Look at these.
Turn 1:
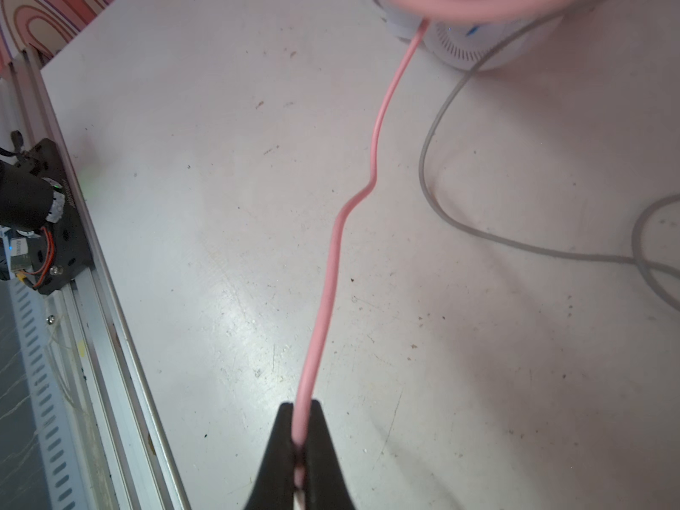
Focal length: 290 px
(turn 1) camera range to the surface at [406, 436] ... 215 mm.
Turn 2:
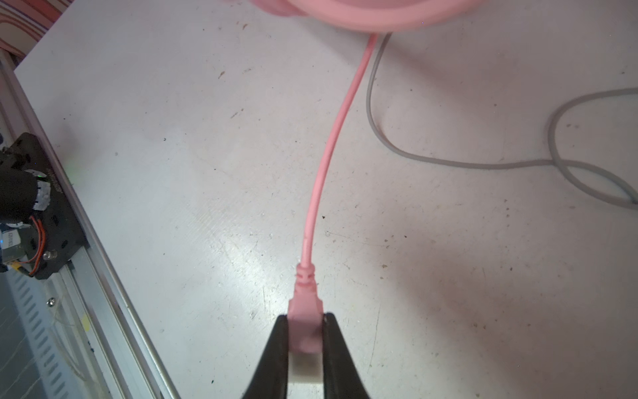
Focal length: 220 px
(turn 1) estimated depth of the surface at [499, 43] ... 233 mm.
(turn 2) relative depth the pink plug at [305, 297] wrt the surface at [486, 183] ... -99 mm.
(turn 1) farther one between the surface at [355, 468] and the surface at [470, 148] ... The surface at [470, 148].
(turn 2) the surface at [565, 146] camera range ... 179 mm.
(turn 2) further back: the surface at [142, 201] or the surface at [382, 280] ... The surface at [142, 201].
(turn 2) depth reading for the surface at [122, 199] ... 272 mm.
